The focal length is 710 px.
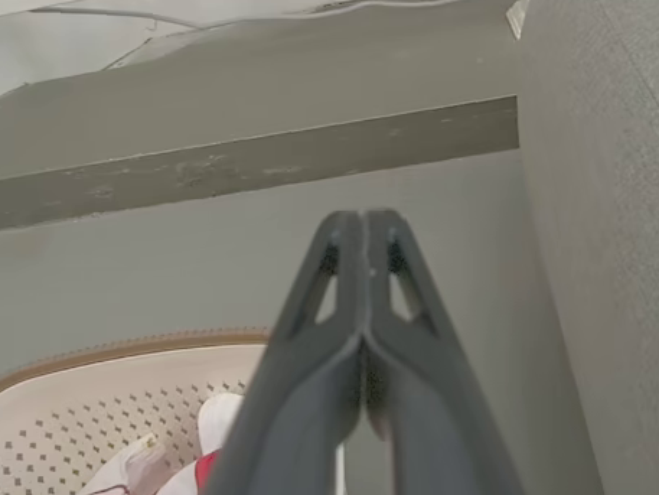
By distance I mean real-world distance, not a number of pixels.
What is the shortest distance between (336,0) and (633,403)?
0.864 meters

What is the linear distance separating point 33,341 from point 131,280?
113 mm

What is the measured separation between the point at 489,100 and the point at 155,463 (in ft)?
1.619

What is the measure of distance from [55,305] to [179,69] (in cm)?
37.6

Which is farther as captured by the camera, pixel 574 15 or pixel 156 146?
pixel 156 146

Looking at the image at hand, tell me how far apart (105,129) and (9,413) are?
44.9 centimetres

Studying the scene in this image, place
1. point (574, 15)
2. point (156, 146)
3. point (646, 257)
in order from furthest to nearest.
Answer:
point (156, 146)
point (574, 15)
point (646, 257)

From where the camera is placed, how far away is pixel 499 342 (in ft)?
2.013

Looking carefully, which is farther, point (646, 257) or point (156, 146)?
point (156, 146)

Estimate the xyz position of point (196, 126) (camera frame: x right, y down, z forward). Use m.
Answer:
(-0.157, -0.147, 0.841)

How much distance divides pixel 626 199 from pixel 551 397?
284 mm

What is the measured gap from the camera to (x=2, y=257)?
33.46 inches

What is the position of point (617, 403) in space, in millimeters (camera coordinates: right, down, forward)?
(134, 71, 333)

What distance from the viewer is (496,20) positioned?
881 millimetres

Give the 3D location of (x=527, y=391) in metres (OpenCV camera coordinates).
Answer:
(0.158, 0.113, 0.572)

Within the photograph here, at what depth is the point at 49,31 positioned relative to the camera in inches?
39.91

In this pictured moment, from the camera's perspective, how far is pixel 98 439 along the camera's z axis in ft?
1.847

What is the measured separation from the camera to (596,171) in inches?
13.82

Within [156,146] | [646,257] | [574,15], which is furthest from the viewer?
[156,146]

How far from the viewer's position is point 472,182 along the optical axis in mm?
767

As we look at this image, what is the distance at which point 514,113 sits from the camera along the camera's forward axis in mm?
769

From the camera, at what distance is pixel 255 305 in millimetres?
706

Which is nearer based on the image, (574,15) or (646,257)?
(646,257)
